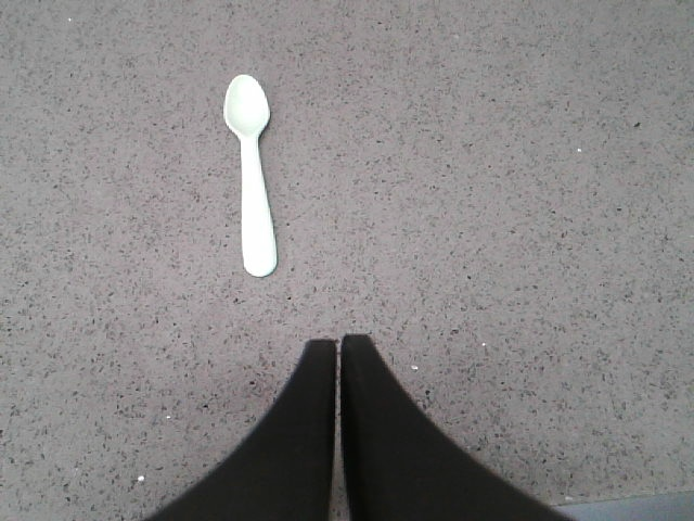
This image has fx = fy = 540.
the spoon approach depth from the fingertips	293 mm
pre-approach end effector alignment for the spoon	left: 59 mm / up: 14 mm
